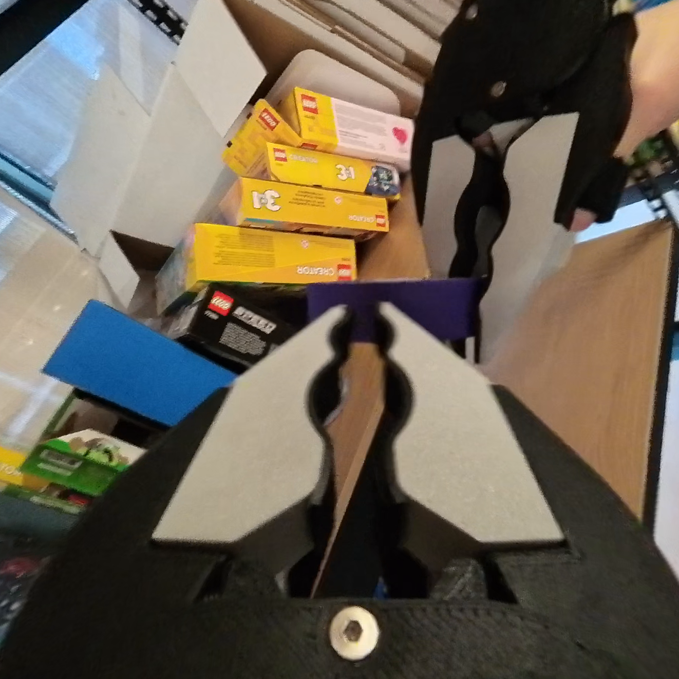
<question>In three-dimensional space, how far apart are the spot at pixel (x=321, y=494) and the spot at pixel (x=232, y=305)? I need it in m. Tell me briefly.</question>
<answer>They're about 0.389 m apart.</answer>
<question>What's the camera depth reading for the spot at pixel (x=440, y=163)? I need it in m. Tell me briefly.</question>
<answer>Estimated at 0.192 m.</answer>
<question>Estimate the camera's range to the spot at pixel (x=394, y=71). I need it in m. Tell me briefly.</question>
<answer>The spot at pixel (x=394, y=71) sits about 0.555 m away.</answer>
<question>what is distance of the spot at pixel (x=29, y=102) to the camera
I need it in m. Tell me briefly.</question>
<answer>0.806 m or so.</answer>
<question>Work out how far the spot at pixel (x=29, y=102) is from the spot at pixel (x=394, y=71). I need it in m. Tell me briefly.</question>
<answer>Estimated: 0.692 m.</answer>
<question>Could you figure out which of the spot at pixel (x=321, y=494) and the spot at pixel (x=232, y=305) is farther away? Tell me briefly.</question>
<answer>I'd go with the spot at pixel (x=232, y=305).</answer>
